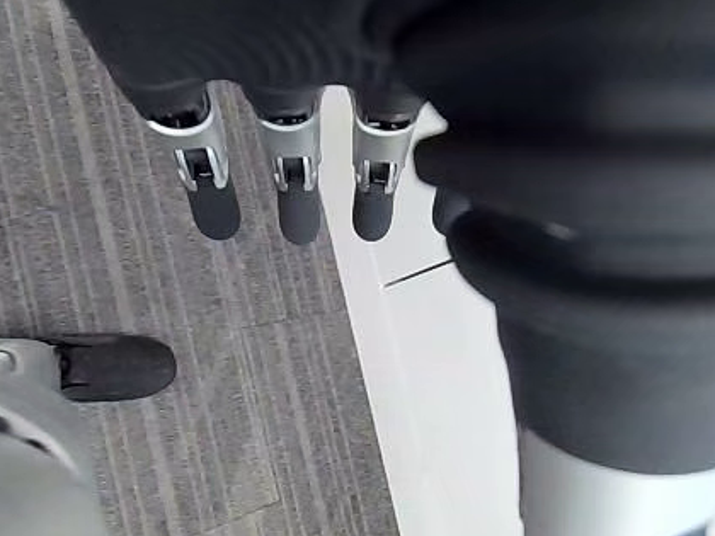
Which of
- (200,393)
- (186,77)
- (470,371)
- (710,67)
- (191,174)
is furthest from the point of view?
(200,393)

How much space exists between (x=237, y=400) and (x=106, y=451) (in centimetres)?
14.4

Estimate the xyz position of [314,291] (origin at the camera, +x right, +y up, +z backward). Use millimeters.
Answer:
(-59, -30, -707)

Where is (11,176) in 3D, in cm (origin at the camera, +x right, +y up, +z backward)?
(-35.9, 9.6, -56.7)

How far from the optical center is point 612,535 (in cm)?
7.0

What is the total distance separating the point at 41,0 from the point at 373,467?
0.685 m

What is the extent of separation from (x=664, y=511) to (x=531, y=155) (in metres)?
0.052

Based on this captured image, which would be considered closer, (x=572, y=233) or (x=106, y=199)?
(x=572, y=233)

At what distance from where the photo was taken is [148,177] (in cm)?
62.9

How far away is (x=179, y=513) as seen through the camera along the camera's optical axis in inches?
23.12

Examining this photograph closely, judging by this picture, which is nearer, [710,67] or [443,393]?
[710,67]

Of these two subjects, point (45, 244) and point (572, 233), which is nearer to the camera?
point (572, 233)

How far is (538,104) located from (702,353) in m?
0.035

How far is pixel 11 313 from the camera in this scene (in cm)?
55.0

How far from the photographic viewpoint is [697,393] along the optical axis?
61mm

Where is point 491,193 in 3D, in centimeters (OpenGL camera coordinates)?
(1.6, 0.9, -6.3)

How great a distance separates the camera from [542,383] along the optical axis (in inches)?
2.70

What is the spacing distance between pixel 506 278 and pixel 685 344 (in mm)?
22

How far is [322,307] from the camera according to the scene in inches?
27.93

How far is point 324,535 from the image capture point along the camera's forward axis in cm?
66.2

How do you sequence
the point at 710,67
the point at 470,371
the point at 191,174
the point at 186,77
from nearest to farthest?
the point at 710,67 → the point at 186,77 → the point at 191,174 → the point at 470,371

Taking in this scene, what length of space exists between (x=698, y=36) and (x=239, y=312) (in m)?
0.639

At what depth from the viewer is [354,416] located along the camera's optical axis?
0.709 meters
